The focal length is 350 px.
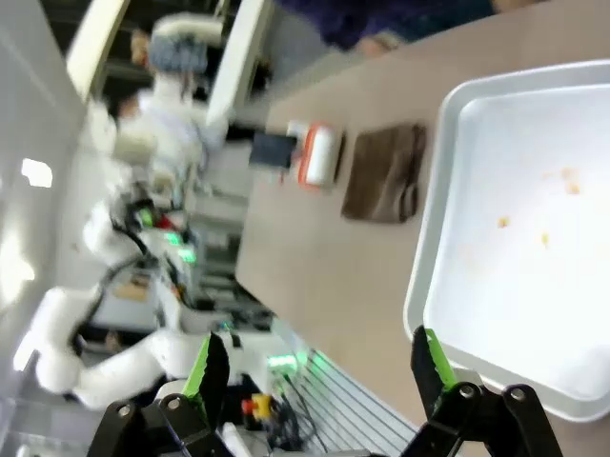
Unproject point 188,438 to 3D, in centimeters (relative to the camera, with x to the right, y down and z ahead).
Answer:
(-2.8, 5.0, 7.5)

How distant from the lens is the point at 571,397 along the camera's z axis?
0.237m

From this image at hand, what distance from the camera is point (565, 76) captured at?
10.77 inches

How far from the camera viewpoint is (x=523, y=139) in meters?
0.345

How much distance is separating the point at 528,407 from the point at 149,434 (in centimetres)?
10.8

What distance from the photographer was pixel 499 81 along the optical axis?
13.76 inches

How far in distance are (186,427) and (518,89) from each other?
0.457 m

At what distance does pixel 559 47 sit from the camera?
0.930 feet

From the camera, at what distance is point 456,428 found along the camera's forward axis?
0.249 ft

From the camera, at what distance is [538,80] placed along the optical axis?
30.7 centimetres

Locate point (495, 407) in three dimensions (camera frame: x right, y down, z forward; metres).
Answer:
(0.058, 0.050, 0.084)

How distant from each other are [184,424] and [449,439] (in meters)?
0.069

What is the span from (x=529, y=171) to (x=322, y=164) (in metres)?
0.406

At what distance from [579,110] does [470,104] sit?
162 millimetres

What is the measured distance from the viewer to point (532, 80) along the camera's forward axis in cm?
31.3

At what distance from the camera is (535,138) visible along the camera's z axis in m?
0.329

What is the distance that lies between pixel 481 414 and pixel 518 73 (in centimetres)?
40.0

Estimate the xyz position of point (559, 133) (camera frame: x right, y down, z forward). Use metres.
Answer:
(0.290, -0.118, 0.297)
